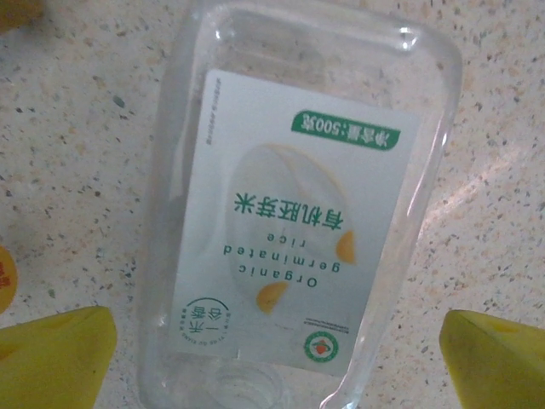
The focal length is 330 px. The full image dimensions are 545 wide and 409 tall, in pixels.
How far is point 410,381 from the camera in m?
0.174

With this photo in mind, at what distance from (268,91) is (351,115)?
0.079 feet

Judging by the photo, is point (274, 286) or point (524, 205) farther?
point (524, 205)

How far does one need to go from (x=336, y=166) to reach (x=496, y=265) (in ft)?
0.394

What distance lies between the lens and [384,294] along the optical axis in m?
0.162

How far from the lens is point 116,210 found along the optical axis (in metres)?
0.148

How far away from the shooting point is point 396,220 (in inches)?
6.08

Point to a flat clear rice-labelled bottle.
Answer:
[298, 221]

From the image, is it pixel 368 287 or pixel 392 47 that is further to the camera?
pixel 392 47

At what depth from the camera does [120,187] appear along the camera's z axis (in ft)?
0.478

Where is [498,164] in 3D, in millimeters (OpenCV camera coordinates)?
(104, -18, 151)

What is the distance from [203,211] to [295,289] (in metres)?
0.038

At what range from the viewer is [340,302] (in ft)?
0.347

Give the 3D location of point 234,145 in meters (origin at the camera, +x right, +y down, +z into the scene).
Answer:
(-0.011, -0.017, 0.094)

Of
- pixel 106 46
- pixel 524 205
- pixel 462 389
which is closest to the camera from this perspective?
pixel 462 389

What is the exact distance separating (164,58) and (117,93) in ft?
0.081

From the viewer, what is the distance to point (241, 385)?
17.0cm

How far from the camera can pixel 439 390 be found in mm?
176
